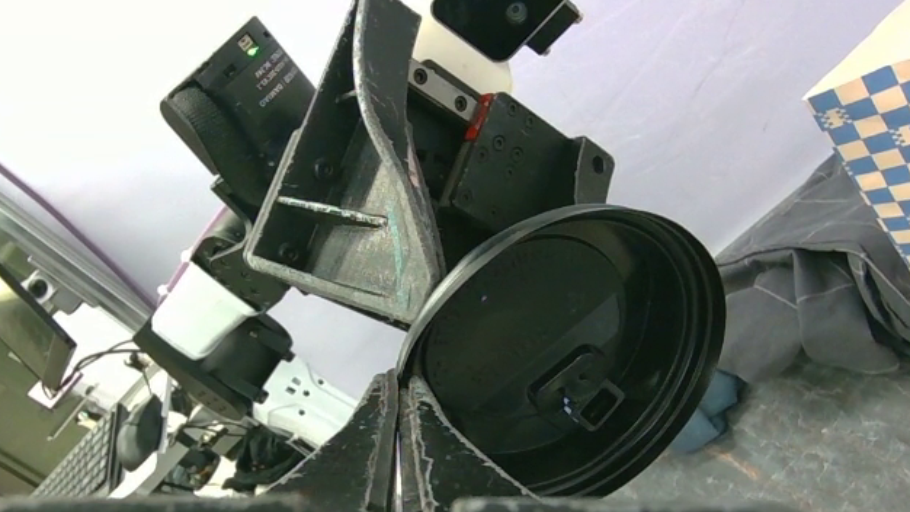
Distance from the claw tips to the black plastic lid @ (577, 344) is estimated at 6.0 cm.
